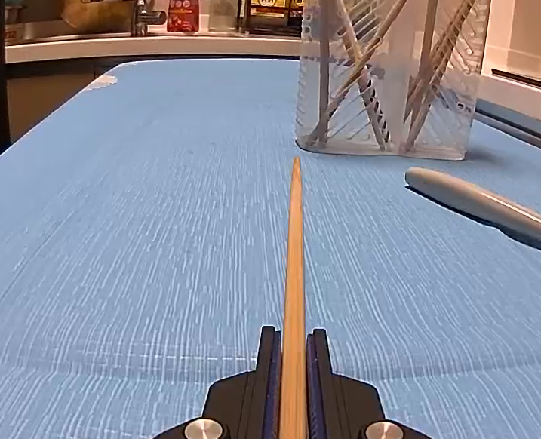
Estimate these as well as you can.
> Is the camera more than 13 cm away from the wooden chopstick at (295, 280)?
Yes.
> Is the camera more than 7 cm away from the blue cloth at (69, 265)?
Yes.
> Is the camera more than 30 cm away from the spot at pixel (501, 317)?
No.
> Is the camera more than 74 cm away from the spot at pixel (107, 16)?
Yes.
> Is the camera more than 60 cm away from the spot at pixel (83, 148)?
No.
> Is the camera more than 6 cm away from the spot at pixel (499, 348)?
Yes.
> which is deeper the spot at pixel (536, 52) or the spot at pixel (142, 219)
The spot at pixel (536, 52).
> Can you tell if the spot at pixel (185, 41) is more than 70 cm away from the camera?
Yes.
